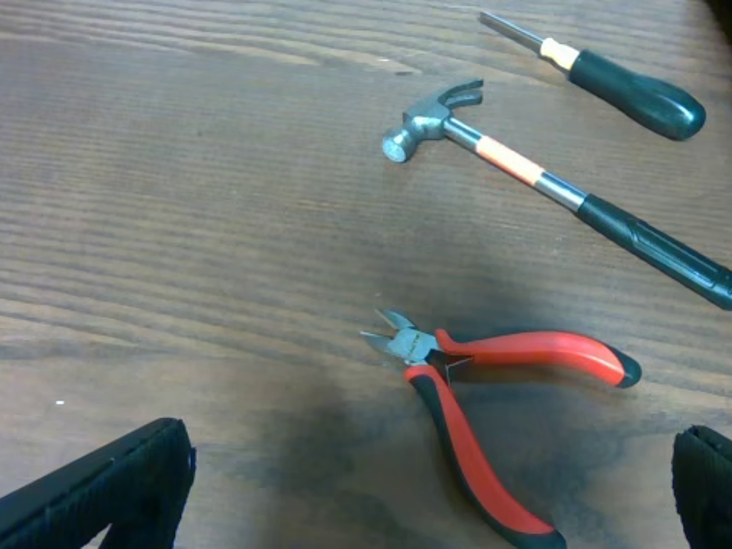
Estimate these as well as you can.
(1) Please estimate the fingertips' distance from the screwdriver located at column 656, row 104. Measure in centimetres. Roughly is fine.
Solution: 23 cm
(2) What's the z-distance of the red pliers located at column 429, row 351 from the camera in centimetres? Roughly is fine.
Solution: 19 cm
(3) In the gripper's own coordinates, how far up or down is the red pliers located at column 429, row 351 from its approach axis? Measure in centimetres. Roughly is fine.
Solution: down: 4 cm
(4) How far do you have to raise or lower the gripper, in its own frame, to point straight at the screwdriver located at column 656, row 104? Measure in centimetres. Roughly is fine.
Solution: up: 4 cm
